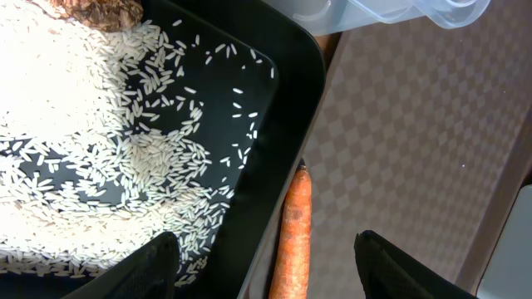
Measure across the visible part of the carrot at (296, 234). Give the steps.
Actual size ≈ 2.0 cm
Edges: (280, 232), (309, 236)
Apparent size = √((309 - 280)² + (236 - 232)²) = 29 px
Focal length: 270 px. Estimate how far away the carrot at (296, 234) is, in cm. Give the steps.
Distance from the camera = focal length · actual size / apparent size = 270 · 2.0 / 29 = 18.6 cm
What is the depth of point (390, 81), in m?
0.218
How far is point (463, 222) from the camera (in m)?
0.301
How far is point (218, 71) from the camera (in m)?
0.164
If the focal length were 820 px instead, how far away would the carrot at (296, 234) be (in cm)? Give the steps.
Distance from the camera = focal length · actual size / apparent size = 820 · 2.0 / 29 = 56.6 cm
